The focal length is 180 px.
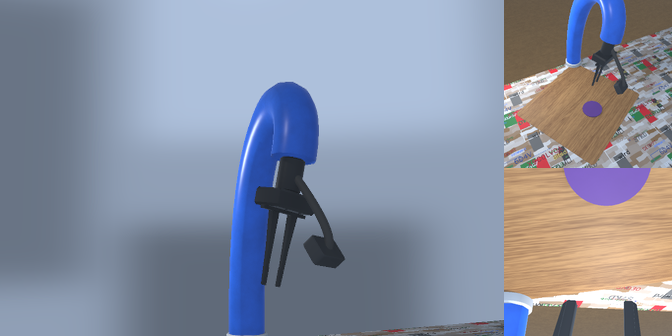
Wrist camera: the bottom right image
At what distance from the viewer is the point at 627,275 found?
0.353 meters

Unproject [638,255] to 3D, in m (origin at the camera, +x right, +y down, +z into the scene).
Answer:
(0.088, 0.006, 0.306)

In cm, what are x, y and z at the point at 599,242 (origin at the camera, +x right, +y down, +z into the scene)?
(1.7, -1.4, 27.7)

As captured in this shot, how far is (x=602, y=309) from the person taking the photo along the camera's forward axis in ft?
8.612

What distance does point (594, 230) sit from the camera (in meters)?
0.259

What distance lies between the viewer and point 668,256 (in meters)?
0.313

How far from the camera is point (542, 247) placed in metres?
0.280

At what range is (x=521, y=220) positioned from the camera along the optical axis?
0.242 meters

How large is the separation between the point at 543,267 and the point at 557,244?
0.208 feet

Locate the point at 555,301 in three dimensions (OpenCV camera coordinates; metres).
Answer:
(-0.070, 0.110, 0.419)

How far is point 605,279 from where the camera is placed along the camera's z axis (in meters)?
0.361

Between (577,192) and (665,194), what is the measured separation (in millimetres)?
107

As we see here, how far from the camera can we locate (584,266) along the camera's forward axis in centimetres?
32.2

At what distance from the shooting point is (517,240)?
0.268 m
